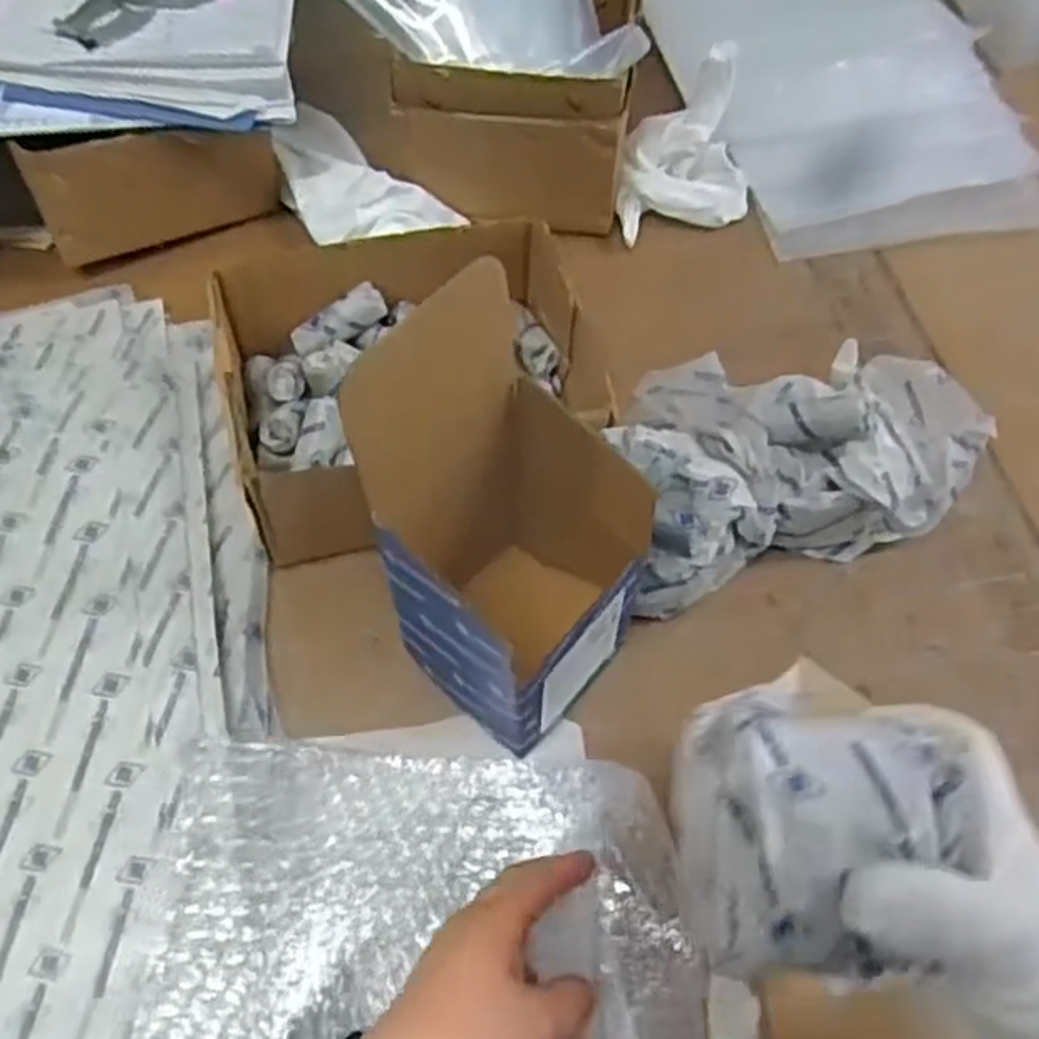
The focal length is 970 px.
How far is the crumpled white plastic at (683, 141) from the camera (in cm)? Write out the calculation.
Endpoints: (715, 44), (715, 228)
Physical span: about 12.6 cm
Span in pixels = 228 - 44 = 184 px
Distance from the camera = focal length * physical span / span in pixels = 970 * 12.6 / 184 = 66.4 cm
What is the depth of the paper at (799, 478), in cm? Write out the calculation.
Endpoints: (652, 528), (994, 421)
Physical span: about 20.0 cm
Span in pixels = sqrt((994 - 652)^2 + (528 - 421)^2) = 358 px
Distance from the camera = focal length * physical span / span in pixels = 970 * 20.0 / 358 = 54.2 cm
